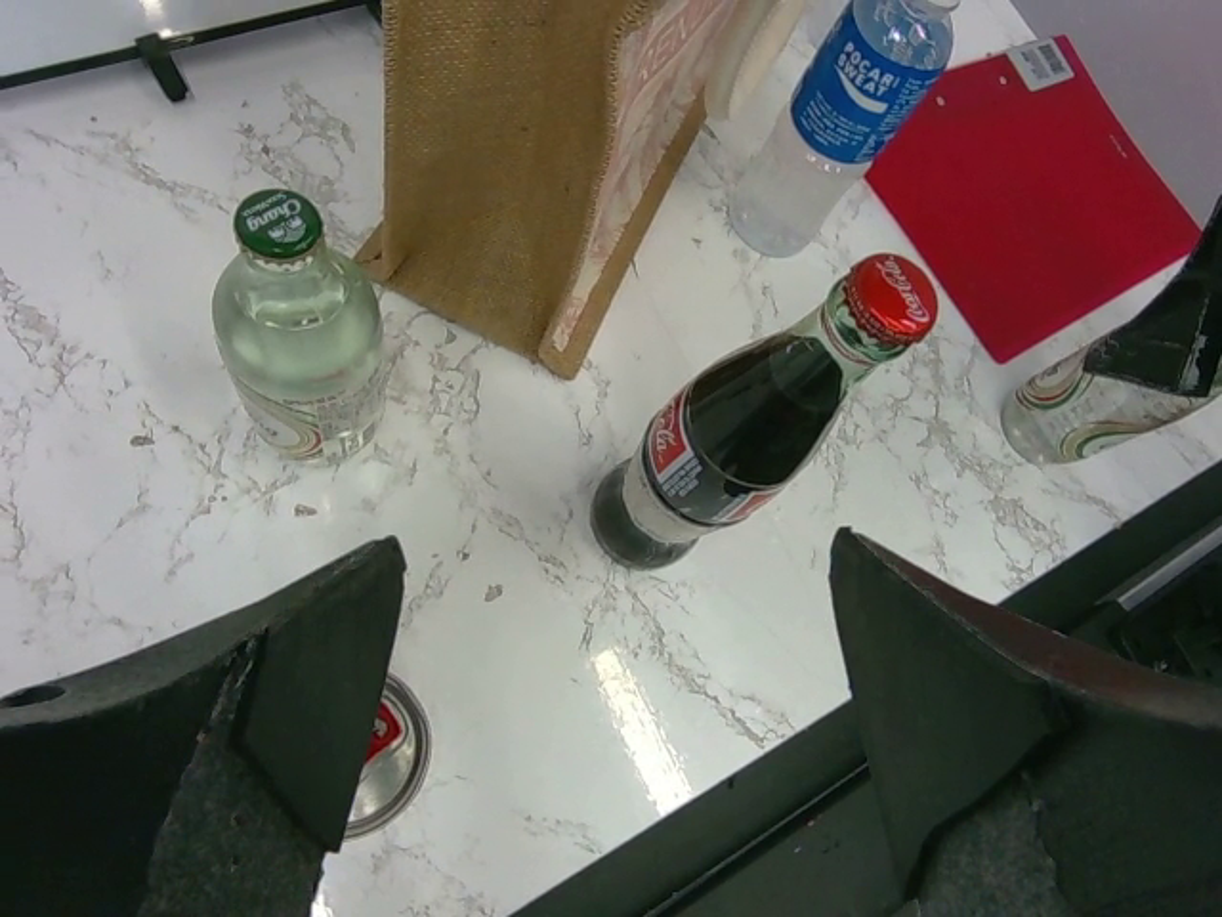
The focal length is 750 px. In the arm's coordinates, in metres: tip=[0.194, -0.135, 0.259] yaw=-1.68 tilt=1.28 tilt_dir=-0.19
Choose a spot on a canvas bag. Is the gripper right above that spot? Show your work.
Canvas bag: at (545, 119)
Spot straight below the gripper: (487, 684)
Offset right in the picture ≈ -0.006 m, ignoring height (the point only appears right of the landing spot because of the viewpoint)
Offset up in the picture ≈ 0.206 m
Picture right, in the arm's axes = (cos(yaw), sin(yaw)) = (cos(-1.68), sin(-1.68)) = (-0.109, -0.994)
Picture up, in the arm's axes = (-sin(yaw), cos(yaw)) = (0.994, -0.109)
Move = offset right × picture right + offset up × picture up = -0.006 × (-0.109, -0.994) + 0.206 × (0.994, -0.109) = (0.205, -0.016) m
Target = tip + move = (0.194, -0.135) + (0.205, -0.016) = (0.399, -0.151) m
Length of the move = √(0.205² + (-0.016)²) = 0.206 m
Lined up (within 0.02 m)? 0.206 ≥ 0.02, so no
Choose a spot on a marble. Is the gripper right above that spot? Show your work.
Marble: at (592, 692)
Spot straight below the gripper: (487, 684)
Offset right in the picture ≈ 0.055 m
Offset up in the picture ≈ -0.002 m
Picture right, in the arm's axes = (cos(yaw), sin(yaw)) = (cos(-1.68), sin(-1.68)) = (-0.109, -0.994)
Picture up, in the arm's axes = (-sin(yaw), cos(yaw)) = (0.994, -0.109)
Move = offset right × picture right + offset up × picture up = 0.055 × (-0.109, -0.994) + (-0.002) × (0.994, -0.109) = (-0.008, -0.054) m
Target = tip + move = (0.194, -0.135) + (-0.008, -0.054) = (0.186, -0.189) m
Length of the move = √((-0.008)² + (-0.054)²) = 0.055 m
Lined up (within 0.02 m)? 0.055 ≥ 0.02, so no
